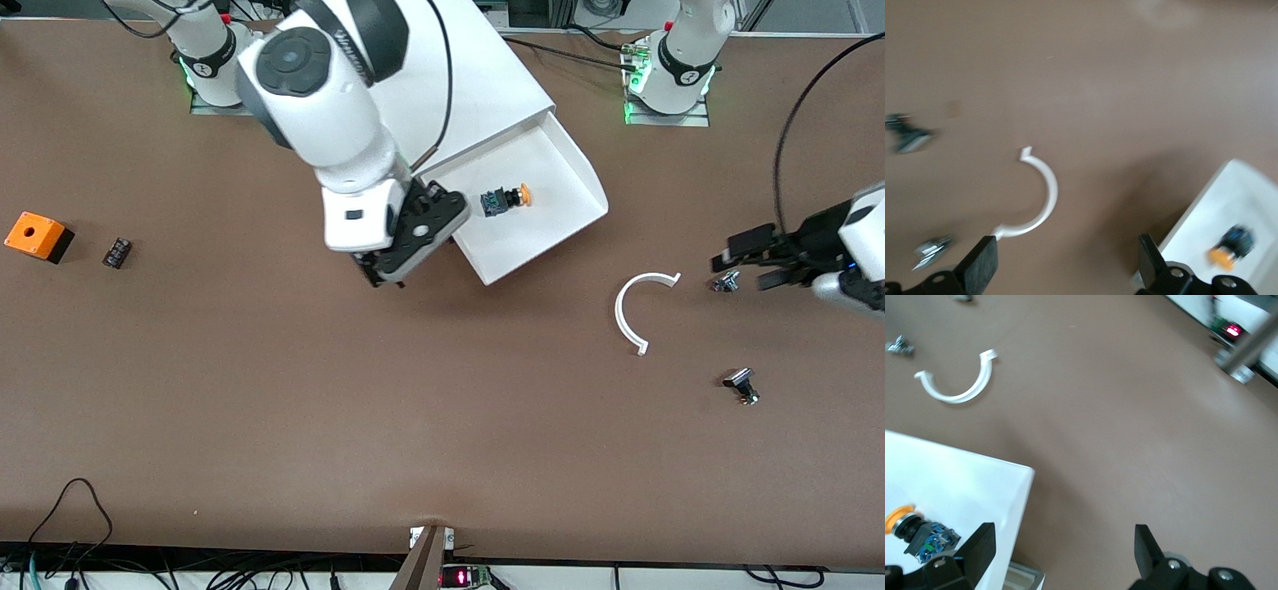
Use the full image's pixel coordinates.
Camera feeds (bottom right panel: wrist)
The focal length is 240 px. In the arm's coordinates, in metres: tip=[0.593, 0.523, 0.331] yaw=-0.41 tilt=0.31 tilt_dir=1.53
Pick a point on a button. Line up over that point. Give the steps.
Button: at (912, 531)
Spot straight below the gripper: (1095, 500)
Offset right in the picture ~ -0.202 m
Offset up in the picture ~ -0.022 m
Picture right, in the arm's axes = (cos(yaw), sin(yaw)) = (cos(-0.41), sin(-0.41)) = (0.917, -0.399)
Picture up, in the arm's axes = (-sin(yaw), cos(yaw)) = (0.399, 0.917)
Move = offset right * picture right + offset up * picture up = -0.202 * (0.917, -0.399) + (-0.022) * (0.399, 0.917) = (-0.194, 0.060) m
New position = tip + move = (0.593, 0.523) + (-0.194, 0.060) = (0.399, 0.583) m
Length of the move = sqrt((-0.194)**2 + 0.060**2) = 0.203 m
Lined up before moving (within 0.02 m)? 0.203 >= 0.02, so no
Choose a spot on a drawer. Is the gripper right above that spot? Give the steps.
Drawer: at (959, 480)
Spot straight below the gripper: (1095, 500)
Offset right in the picture ~ -0.168 m
Offset up in the picture ~ 0.038 m
Picture right, in the arm's axes = (cos(yaw), sin(yaw)) = (cos(-0.41), sin(-0.41)) = (0.917, -0.399)
Picture up, in the arm's axes = (-sin(yaw), cos(yaw)) = (0.399, 0.917)
Move = offset right * picture right + offset up * picture up = -0.168 * (0.917, -0.399) + 0.038 * (0.399, 0.917) = (-0.139, 0.102) m
New position = tip + move = (0.593, 0.523) + (-0.139, 0.102) = (0.454, 0.625) m
Length of the move = sqrt((-0.139)**2 + 0.102**2) = 0.172 m
Lined up (within 0.02 m)? 0.172 >= 0.02, so no
